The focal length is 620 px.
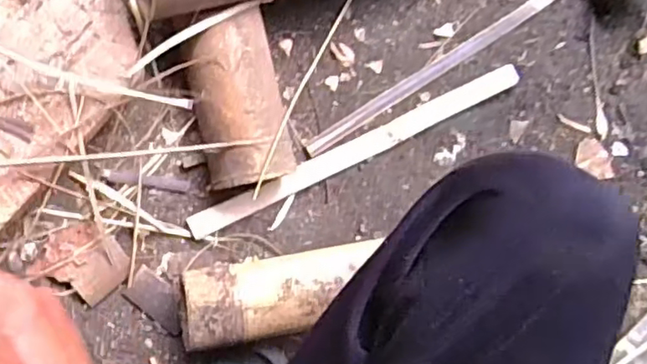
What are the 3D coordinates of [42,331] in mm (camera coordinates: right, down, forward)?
(-189, 101, 381)

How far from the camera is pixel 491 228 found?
0.345 m

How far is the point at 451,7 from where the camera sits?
2.397 feet

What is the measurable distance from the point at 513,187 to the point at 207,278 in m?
0.309

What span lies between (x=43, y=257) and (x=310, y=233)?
0.900 feet

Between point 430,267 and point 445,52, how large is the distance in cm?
41.5

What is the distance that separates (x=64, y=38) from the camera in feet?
1.730

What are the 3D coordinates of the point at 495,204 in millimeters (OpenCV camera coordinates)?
(86, 13, 345)

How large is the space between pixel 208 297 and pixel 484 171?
0.931 feet

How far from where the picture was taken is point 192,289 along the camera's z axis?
0.548 m

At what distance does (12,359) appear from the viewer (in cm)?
36.1

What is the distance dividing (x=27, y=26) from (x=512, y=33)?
20.43 inches

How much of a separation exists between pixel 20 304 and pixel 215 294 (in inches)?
7.73

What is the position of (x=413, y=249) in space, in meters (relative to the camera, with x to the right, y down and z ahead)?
(0.050, 0.041, 0.378)

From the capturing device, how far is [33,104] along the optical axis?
1.688ft

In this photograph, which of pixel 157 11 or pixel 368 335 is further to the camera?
pixel 157 11

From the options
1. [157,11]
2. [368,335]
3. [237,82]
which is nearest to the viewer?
[368,335]

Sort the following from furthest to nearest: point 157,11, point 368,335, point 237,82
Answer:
point 237,82
point 157,11
point 368,335

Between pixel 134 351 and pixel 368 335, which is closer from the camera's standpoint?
pixel 368 335

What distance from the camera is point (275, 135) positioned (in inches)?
23.00

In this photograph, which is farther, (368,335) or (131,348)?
(131,348)

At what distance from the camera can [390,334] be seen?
0.380m

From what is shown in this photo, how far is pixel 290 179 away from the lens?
65.5 cm
